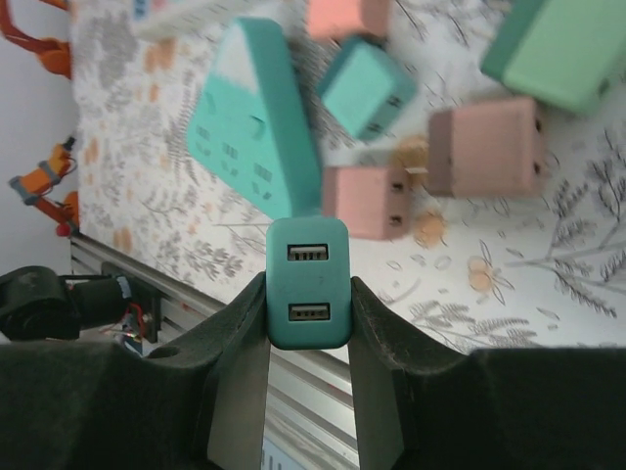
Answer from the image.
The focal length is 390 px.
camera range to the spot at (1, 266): 0.685 meters.
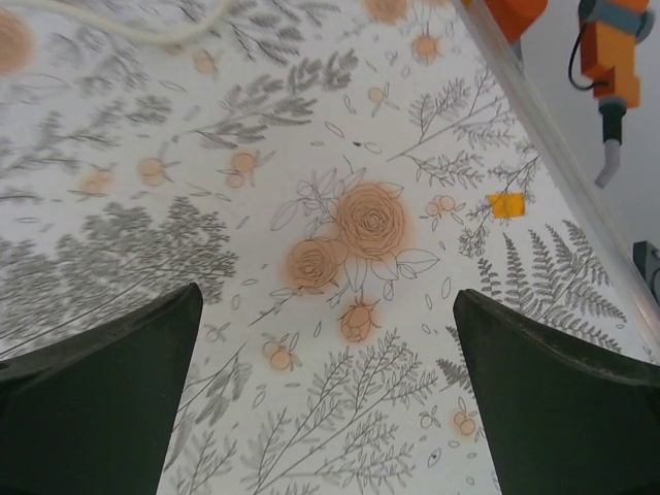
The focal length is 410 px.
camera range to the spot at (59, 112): 0.209 meters.
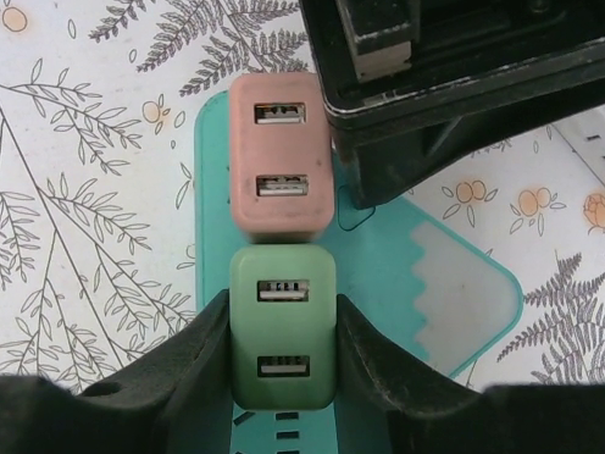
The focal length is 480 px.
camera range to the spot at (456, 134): 0.129 meters.
